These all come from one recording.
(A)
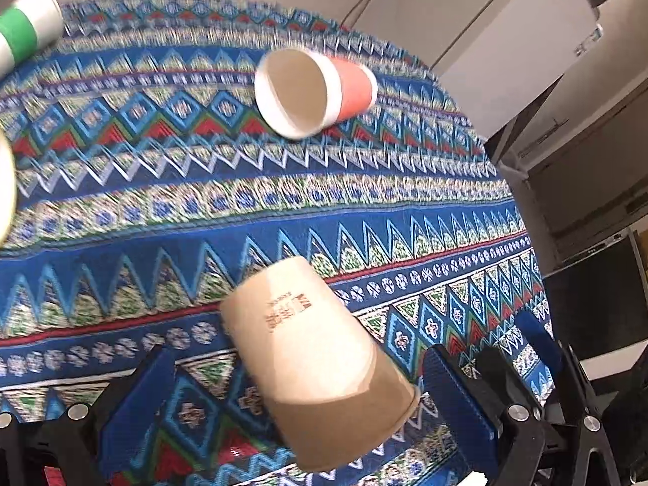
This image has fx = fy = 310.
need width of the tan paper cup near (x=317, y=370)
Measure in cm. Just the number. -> 5.2
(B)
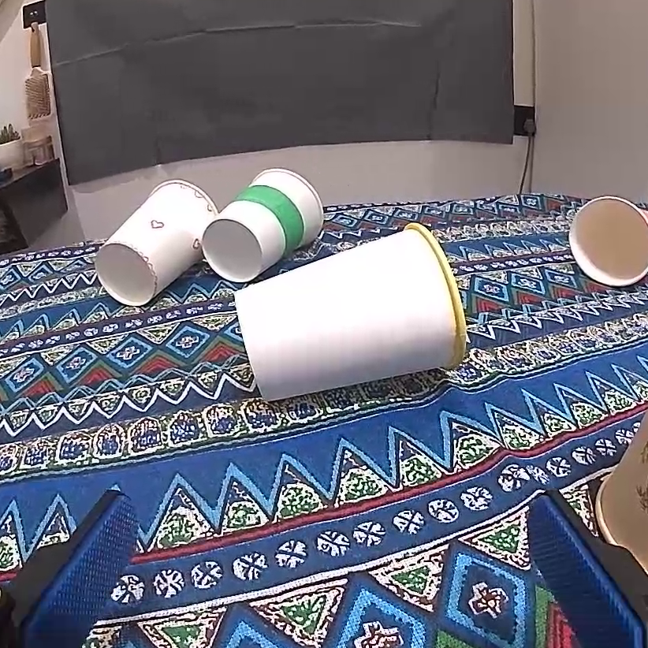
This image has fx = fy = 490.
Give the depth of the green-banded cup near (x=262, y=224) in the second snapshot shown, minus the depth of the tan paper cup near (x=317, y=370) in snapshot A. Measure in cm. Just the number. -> 23.2
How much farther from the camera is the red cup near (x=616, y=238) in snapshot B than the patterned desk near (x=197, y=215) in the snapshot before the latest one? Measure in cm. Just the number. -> 15.7
